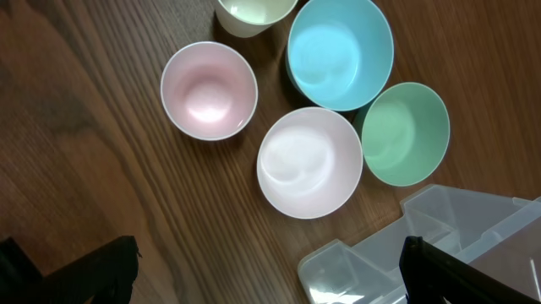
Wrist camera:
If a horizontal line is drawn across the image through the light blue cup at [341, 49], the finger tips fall below it.
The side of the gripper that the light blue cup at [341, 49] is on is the right.
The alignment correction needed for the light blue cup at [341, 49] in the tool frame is 8.3cm to the right and 3.9cm up.
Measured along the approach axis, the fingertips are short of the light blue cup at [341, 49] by 27.5cm.
